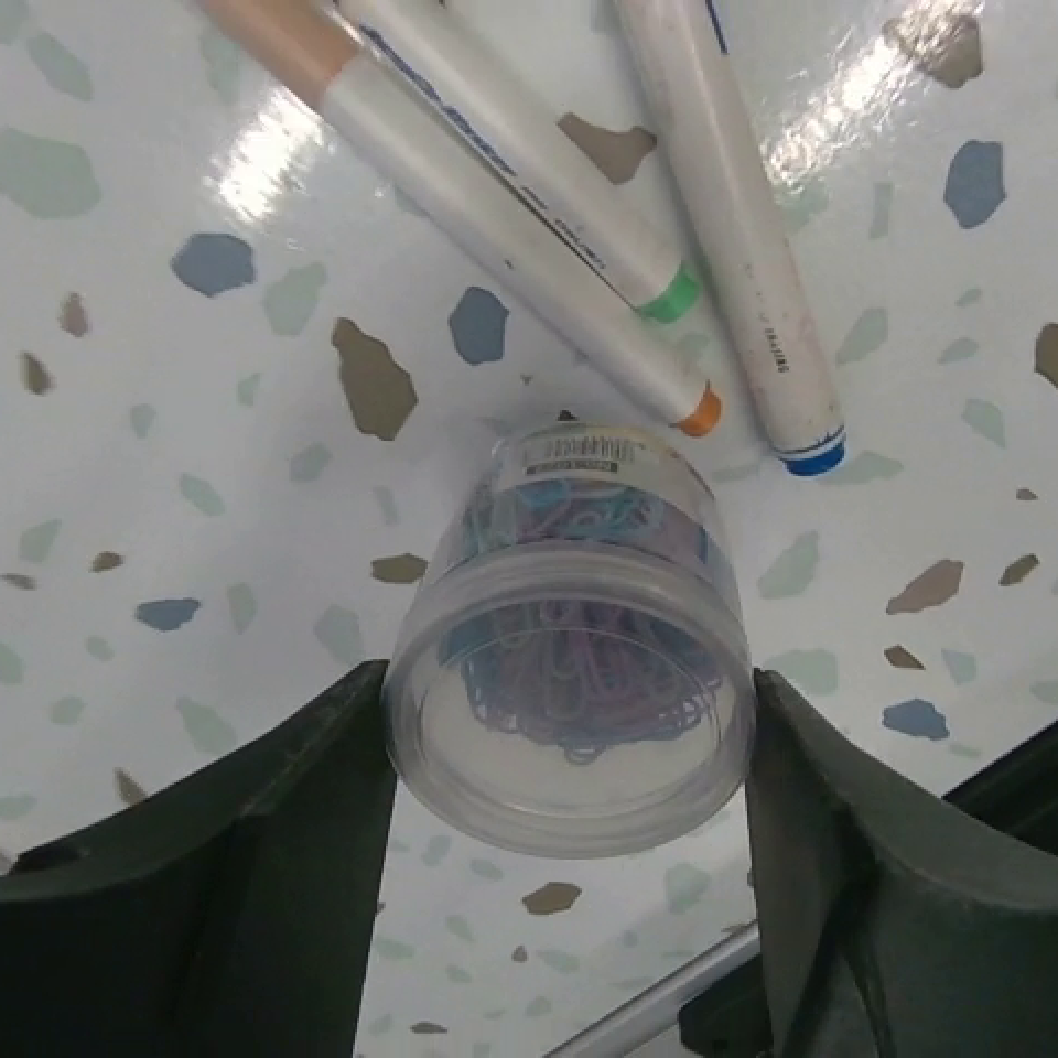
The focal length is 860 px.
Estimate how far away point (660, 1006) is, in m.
0.295
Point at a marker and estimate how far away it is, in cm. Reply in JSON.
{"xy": [677, 34], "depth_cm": 14.0}
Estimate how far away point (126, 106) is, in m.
0.150
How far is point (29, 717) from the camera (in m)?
0.219
